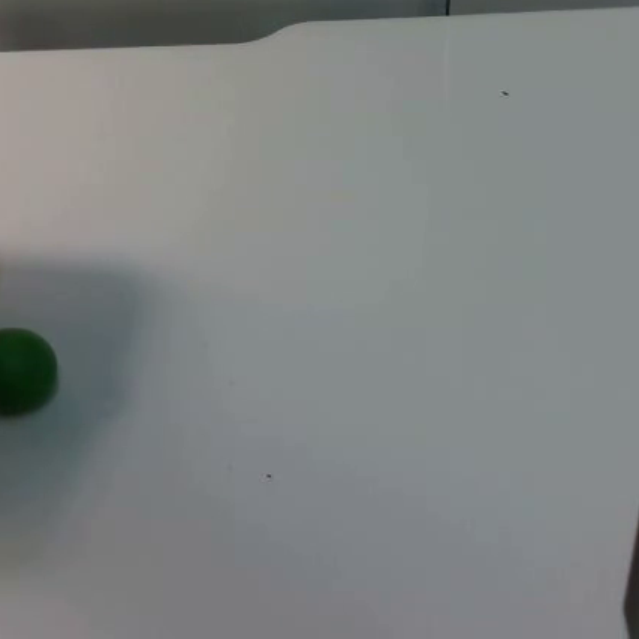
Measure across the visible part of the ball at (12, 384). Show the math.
Actual size ≈ 4.7 cm
Edges: (12, 328), (12, 416)
Size in the image = 416 − 328 = 88 px
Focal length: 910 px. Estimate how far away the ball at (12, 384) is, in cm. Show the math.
Depth = focal length × actual size ÷ size in the image = 910 × 4.7 ÷ 88 = 48.6 cm
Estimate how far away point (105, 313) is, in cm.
54.2
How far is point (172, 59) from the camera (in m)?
0.741
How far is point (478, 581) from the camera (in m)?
0.416
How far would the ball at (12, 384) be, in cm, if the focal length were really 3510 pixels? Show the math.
Depth = focal length × actual size ÷ size in the image = 3510 × 4.7 ÷ 88 = 187.5 cm
